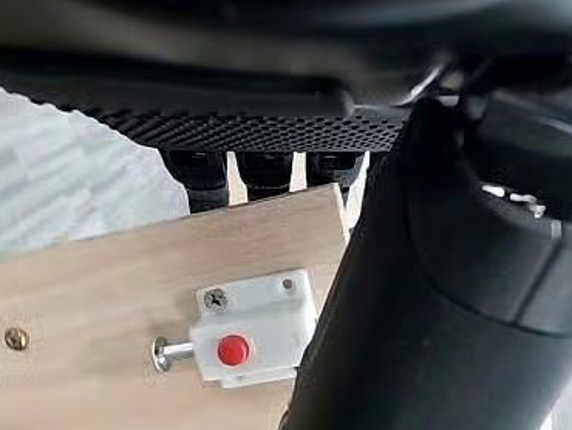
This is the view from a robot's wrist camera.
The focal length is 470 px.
Question: Please report the distance between the lens and the spot at (362, 288). [cm] Round it.
Answer: 6

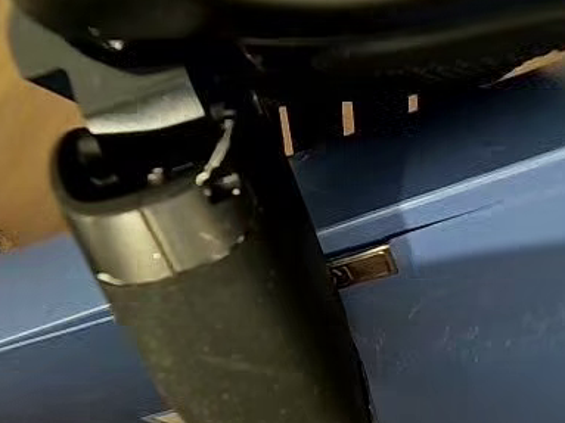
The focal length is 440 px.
Question: Please report the distance between the lens and the spot at (348, 408). [cm] Round it.
Answer: 7

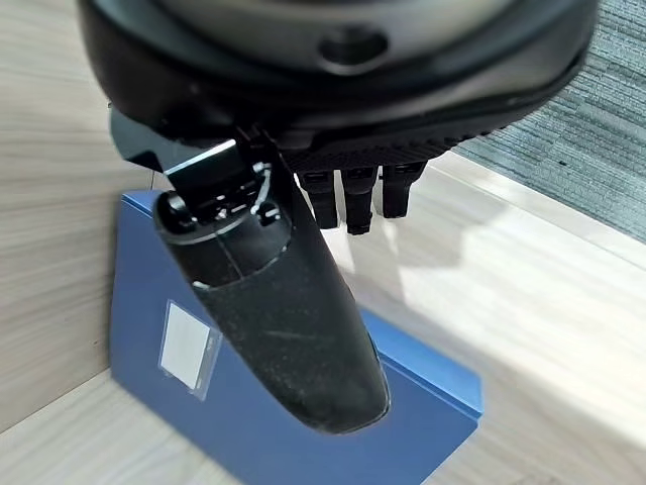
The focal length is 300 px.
Question: Please report the distance between the lens and the spot at (182, 359). [cm] Round it.
Answer: 28

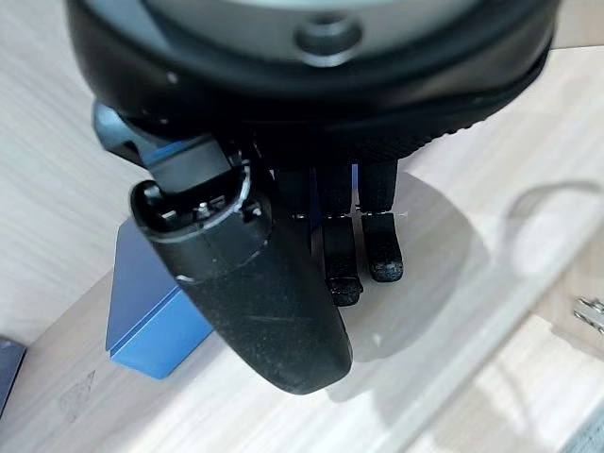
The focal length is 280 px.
Question: Please report the distance between the lens and the spot at (498, 410). [cm] Round it.
Answer: 9

